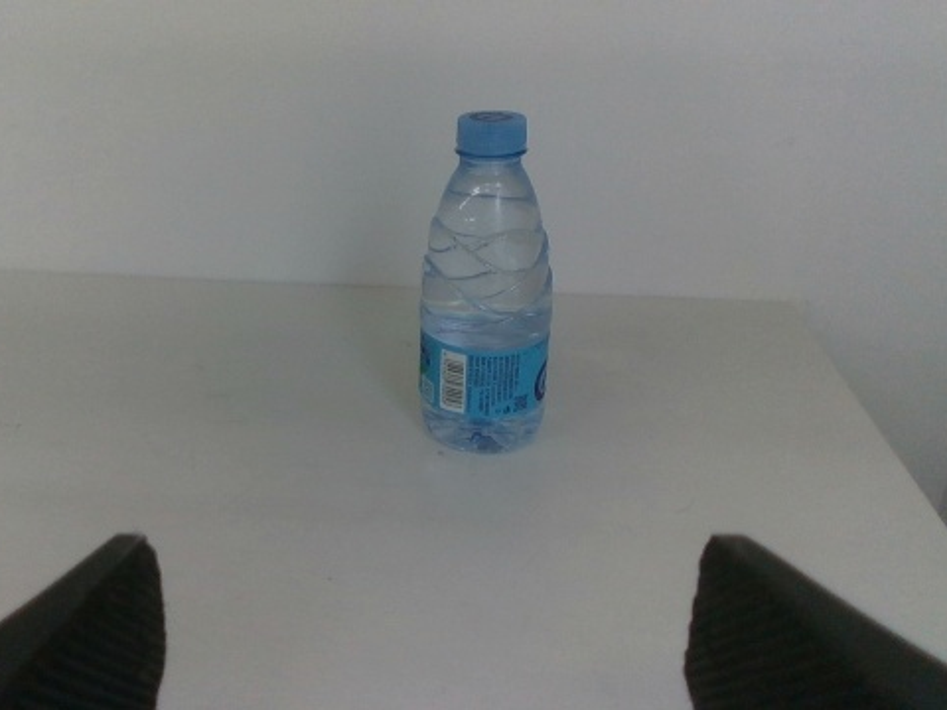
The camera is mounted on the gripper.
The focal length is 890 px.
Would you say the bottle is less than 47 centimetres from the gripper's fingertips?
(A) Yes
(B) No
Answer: A
